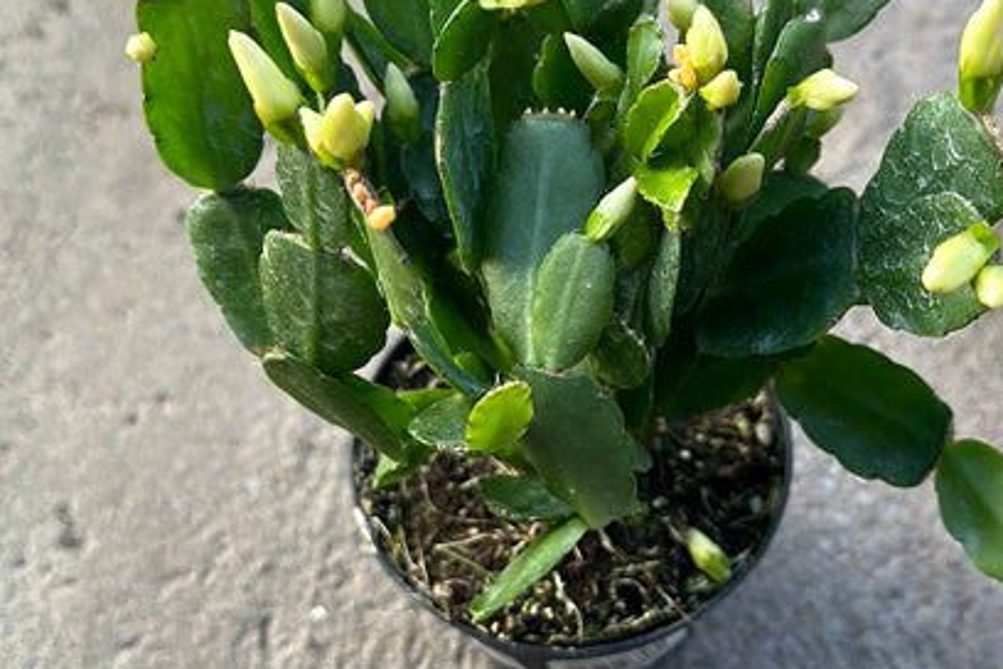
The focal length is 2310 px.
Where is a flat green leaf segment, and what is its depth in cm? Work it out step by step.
Position in the image: (534, 215)
Opposite edges: (502, 335), (559, 116)
Span in the image = sqrt((559 - 502)^2 + (335 - 116)^2) = 226 px
True span: about 4.4 cm
Distance = focal length * true span / span in the image = 2310 * 4.4 / 226 = 45.0 cm
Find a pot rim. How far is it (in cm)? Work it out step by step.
Position in the image: (588, 648)
Opposite edges: (401, 589), (765, 549)
Span in the image = sqrt((765 - 401)^2 + (589 - 549)^2) = 366 px
True span: about 8.3 cm
Distance = focal length * true span / span in the image = 2310 * 8.3 / 366 = 52.4 cm
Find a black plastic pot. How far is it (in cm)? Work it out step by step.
Position in the image: (576, 657)
Opposite edges: (424, 608), (753, 569)
Span in the image = sqrt((753 - 424)^2 + (608 - 569)^2) = 331 px
True span: about 8.1 cm
Distance = focal length * true span / span in the image = 2310 * 8.1 / 331 = 56.5 cm
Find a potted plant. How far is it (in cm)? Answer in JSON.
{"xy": [586, 163], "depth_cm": 45.0}
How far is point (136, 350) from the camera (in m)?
0.682
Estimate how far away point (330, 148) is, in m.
0.422
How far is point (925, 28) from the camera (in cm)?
74.5
